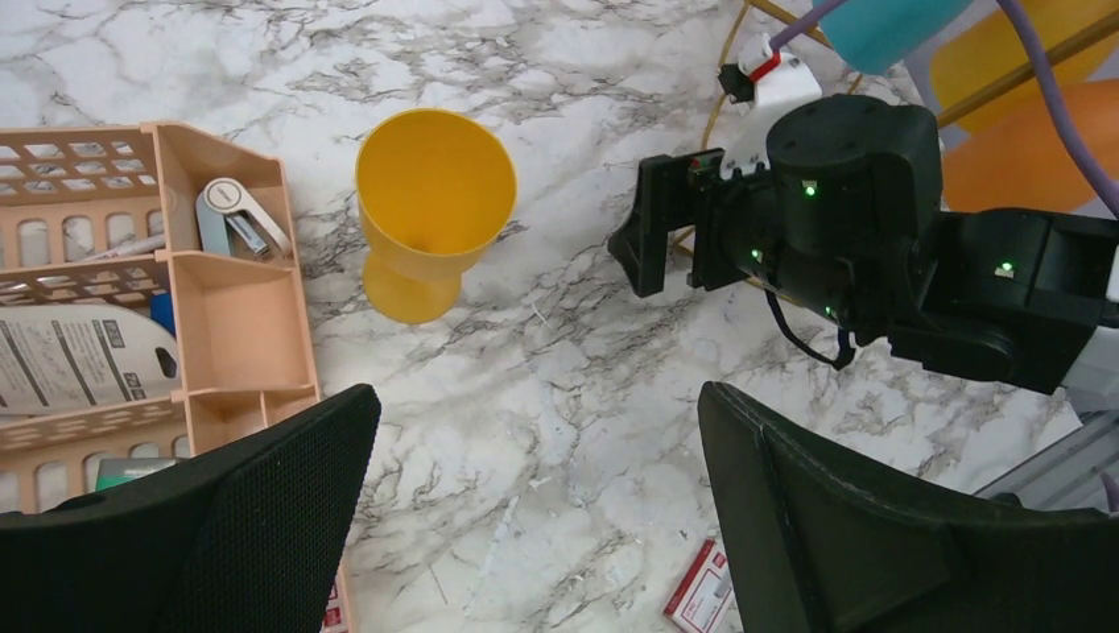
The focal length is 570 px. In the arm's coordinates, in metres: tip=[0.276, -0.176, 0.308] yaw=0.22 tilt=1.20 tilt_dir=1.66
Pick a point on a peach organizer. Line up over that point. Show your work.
Peach organizer: pixel (99, 178)
Going straight down, the gripper lands at: (425, 465)
Gap right in the picture ≈ -0.222 m
Gap up in the picture ≈ 0.175 m
Picture right, in the arm's axes = (cos(yaw), sin(yaw)) = (cos(0.22), sin(0.22)) = (0.976, 0.218)
Picture up, in the arm's axes = (-sin(yaw), cos(yaw)) = (-0.218, 0.976)
Move = gap right × picture right + gap up × picture up = -0.222 × (0.976, 0.218) + 0.175 × (-0.218, 0.976) = (-0.255, 0.122) m
Goal = tip + move = (0.276, -0.176) + (-0.255, 0.122) = (0.021, -0.054) m
Distance to move = √((-0.255)² + 0.122²) = 0.283 m
Already lined up (within 0.02 m)? 0.283 ≥ 0.02, so no
